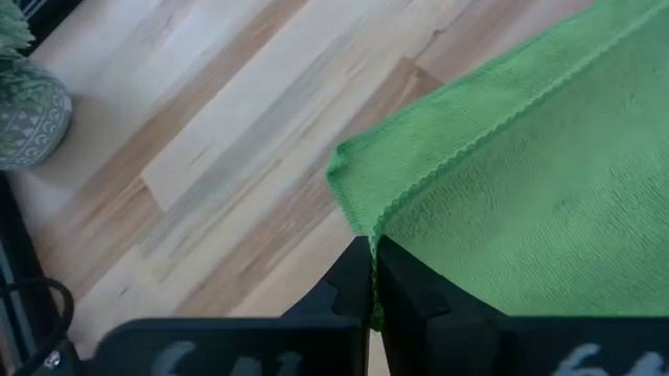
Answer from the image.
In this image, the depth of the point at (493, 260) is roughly 15 centimetres.
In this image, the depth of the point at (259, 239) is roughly 21 centimetres.
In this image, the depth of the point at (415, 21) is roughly 22 centimetres.
